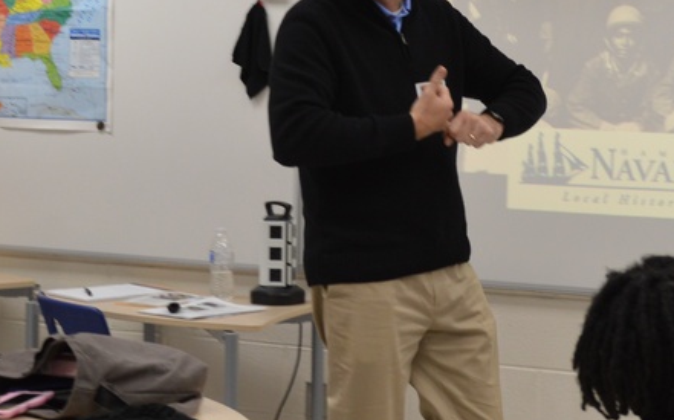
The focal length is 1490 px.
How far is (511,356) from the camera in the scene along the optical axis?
4512 mm

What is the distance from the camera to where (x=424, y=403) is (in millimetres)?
3496

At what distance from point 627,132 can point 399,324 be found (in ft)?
4.30

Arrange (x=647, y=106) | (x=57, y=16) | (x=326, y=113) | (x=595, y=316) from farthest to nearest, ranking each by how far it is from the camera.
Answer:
1. (x=57, y=16)
2. (x=647, y=106)
3. (x=326, y=113)
4. (x=595, y=316)

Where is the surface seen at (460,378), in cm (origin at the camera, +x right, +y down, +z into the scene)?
(29, 39, 344)

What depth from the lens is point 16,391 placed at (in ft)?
10.5

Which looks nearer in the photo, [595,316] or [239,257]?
[595,316]

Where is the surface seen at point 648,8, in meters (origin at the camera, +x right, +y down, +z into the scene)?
(0.90, -0.58, 4.27)

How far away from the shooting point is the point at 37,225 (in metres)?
5.13

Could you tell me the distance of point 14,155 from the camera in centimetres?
515

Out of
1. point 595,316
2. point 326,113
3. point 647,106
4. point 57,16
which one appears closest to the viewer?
point 595,316

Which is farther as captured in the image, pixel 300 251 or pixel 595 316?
pixel 300 251

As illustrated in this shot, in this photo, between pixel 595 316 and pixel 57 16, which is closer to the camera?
pixel 595 316

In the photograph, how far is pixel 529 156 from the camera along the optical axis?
4.42m

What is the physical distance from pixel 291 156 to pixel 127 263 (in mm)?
1920

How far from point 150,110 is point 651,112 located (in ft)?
5.47

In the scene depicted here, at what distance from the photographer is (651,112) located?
4.27 meters

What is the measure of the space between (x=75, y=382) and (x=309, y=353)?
1829 mm

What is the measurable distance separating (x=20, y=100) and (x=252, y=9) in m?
0.94

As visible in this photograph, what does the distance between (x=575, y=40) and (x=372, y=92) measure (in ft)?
3.89

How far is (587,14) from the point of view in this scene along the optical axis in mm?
4330

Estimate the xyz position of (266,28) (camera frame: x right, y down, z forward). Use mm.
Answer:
(-222, -577, 4741)

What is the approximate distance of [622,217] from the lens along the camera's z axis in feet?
14.2
